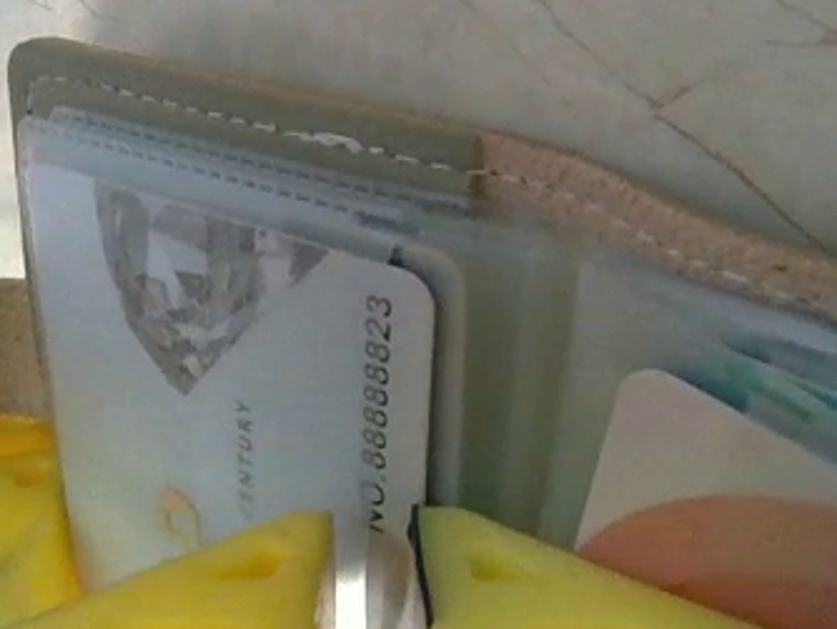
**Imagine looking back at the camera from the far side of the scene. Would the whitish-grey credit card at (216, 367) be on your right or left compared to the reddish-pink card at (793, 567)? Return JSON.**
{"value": "right"}

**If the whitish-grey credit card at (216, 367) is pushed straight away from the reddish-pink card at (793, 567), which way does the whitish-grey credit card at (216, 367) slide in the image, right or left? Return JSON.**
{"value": "left"}

